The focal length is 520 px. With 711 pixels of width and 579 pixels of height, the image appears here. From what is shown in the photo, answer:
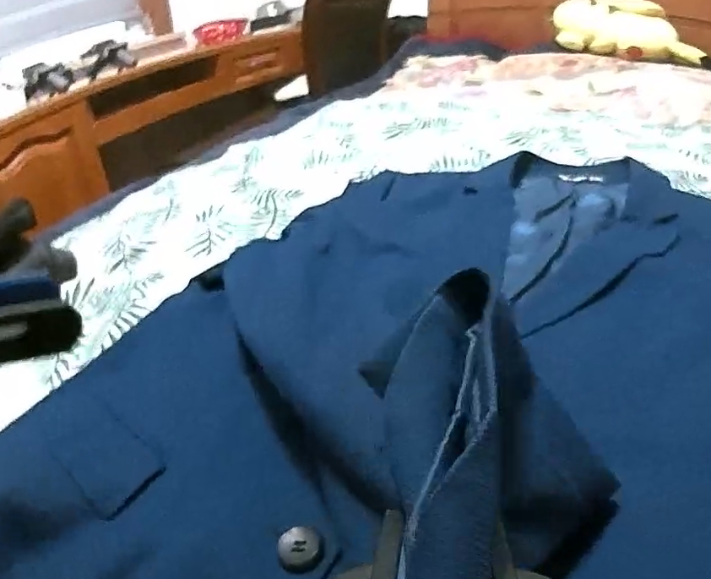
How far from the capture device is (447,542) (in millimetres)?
81

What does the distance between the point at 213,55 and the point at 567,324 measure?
1627 millimetres

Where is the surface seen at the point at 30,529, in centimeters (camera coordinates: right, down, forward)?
(-16.9, 10.6, 20.4)

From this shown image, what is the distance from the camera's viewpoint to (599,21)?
130.9 cm

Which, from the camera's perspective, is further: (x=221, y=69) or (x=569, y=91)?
(x=221, y=69)

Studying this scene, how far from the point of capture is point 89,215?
781mm

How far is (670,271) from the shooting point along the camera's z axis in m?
0.32

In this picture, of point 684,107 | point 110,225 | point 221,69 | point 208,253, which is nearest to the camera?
point 208,253

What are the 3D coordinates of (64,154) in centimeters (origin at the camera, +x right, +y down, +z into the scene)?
(-76.7, -38.5, 118.8)

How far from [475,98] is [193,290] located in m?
0.89

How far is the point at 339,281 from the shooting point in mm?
359

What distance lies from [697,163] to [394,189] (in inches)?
15.47

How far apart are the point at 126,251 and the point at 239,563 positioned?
0.48m

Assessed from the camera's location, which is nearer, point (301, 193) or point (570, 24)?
point (301, 193)

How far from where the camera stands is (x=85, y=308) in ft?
1.52

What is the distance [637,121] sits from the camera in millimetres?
847

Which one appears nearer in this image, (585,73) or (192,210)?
(192,210)

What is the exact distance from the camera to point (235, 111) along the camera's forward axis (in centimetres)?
173.8

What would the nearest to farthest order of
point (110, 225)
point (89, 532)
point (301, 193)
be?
point (89, 532), point (301, 193), point (110, 225)

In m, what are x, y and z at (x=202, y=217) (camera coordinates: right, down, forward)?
(-0.186, -0.091, 0.612)

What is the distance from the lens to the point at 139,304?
1.381 ft

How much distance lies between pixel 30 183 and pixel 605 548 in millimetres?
1381

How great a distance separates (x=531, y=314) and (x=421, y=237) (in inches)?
5.61
